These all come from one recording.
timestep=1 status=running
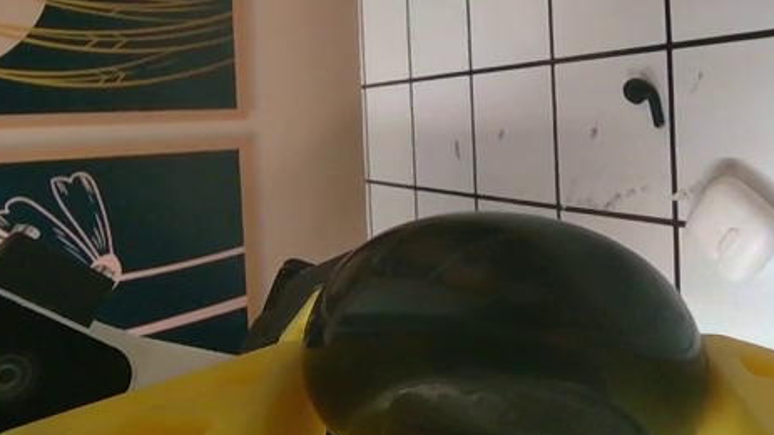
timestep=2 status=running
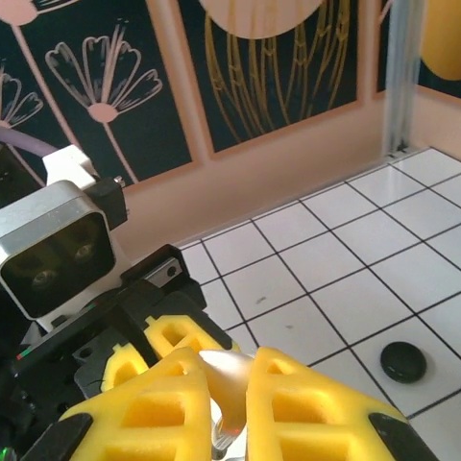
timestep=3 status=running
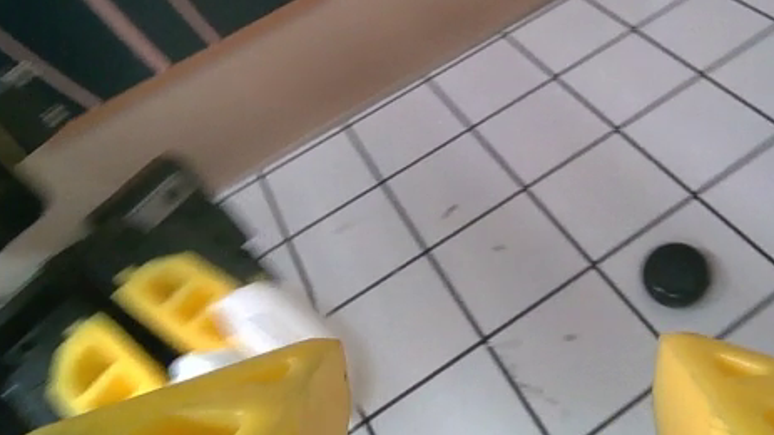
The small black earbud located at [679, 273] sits 46.1 centimeters from the camera.
